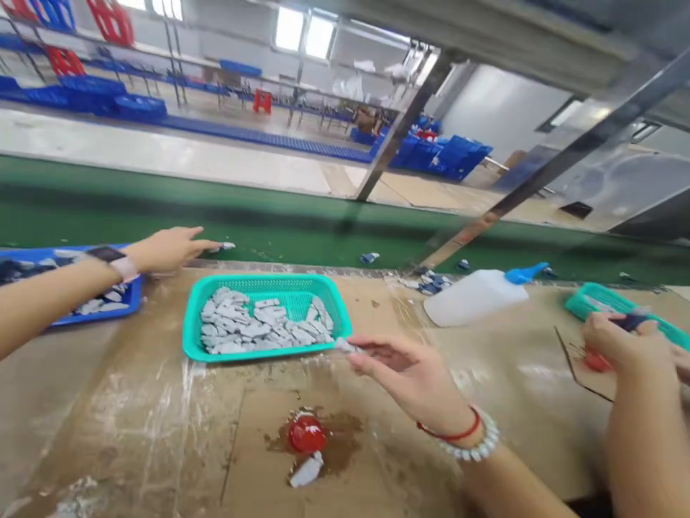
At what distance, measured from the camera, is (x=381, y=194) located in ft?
3.052

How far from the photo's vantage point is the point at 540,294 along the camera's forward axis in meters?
0.681

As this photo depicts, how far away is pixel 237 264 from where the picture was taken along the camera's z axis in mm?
405

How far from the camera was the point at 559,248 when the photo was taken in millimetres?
1392

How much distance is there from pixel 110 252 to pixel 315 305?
290 mm

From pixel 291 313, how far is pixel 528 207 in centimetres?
142.0

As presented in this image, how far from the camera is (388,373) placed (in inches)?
8.43

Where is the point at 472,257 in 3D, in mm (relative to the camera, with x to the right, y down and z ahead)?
(519, -8, 1072)

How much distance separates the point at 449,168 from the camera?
4.070 meters

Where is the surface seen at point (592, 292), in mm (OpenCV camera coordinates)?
(623, 115, 706)

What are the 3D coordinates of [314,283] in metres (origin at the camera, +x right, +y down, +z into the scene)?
(-0.056, 0.056, 0.393)

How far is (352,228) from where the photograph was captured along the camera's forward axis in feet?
2.575

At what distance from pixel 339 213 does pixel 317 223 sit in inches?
3.80

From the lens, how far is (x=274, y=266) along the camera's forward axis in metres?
0.430

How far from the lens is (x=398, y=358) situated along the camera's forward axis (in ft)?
0.806
